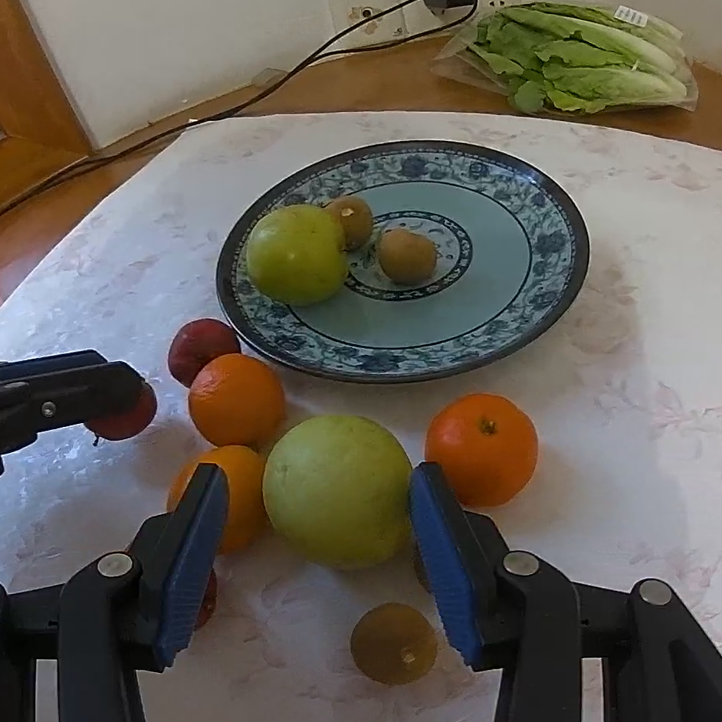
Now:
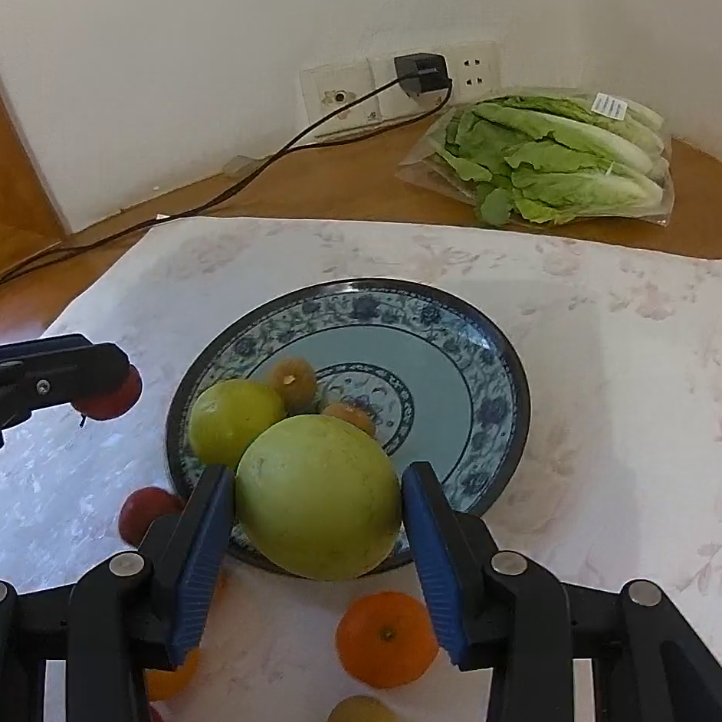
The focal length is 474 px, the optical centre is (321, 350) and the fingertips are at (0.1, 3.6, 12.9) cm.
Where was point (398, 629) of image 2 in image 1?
[498, 423]
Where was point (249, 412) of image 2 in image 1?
[310, 234]
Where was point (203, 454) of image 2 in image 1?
[263, 279]
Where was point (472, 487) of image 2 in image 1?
[541, 303]
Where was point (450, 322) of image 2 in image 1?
[498, 175]
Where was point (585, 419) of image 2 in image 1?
[638, 261]
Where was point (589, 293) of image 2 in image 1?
[626, 166]
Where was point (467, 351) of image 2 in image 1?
[517, 198]
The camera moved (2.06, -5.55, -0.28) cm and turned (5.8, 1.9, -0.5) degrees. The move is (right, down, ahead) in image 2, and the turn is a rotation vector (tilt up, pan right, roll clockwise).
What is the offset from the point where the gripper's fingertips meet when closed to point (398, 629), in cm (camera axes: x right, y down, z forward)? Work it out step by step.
Same point in image 1: (498, 423)
Lens distortion: too large to triangulate
Depth ≈ 13.2 cm
Right of the camera ≈ 2.5 cm
Down from the camera ≈ 9.0 cm
From the fingertips = (right, down, depth) - fingertips = (2.5, 9.0, 13.2) - (0.1, 3.6, 12.9) = (2.4, 5.4, 0.3) cm
Between the fingers? no
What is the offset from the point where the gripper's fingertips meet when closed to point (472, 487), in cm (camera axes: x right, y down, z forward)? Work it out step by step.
Same point in image 1: (541, 303)
Lens distortion: too large to triangulate
Depth ≈ 18.1 cm
Right of the camera ≈ 6.2 cm
Down from the camera ≈ 5.6 cm
From the fingertips = (right, down, depth) - fingertips = (6.2, 5.6, 18.1) - (0.1, 3.6, 12.9) = (6.1, 2.0, 5.2) cm
Between the fingers? no
